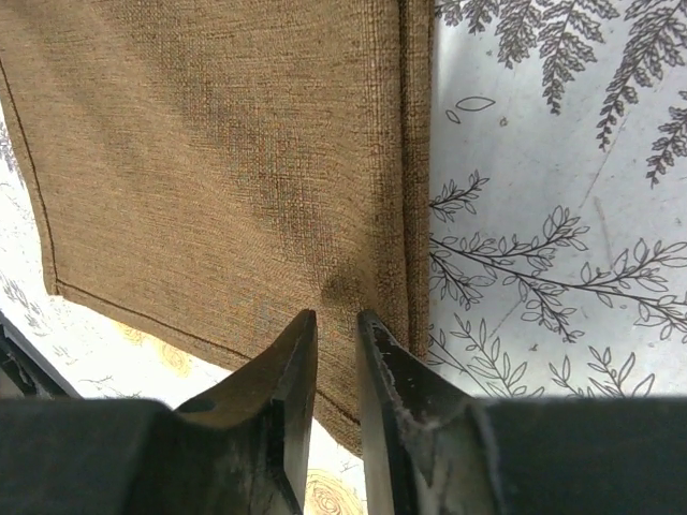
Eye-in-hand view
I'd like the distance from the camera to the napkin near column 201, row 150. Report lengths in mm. About 167 mm from the camera.
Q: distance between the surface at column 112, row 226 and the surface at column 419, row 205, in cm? roughly 16.2 cm
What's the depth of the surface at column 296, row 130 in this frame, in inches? 5.6 in, roughly.
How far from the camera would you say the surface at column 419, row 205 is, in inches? It's roughly 5.1 in from the lens.
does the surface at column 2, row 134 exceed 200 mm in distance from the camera yep
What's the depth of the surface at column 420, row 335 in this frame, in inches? It's 5.6 in away.
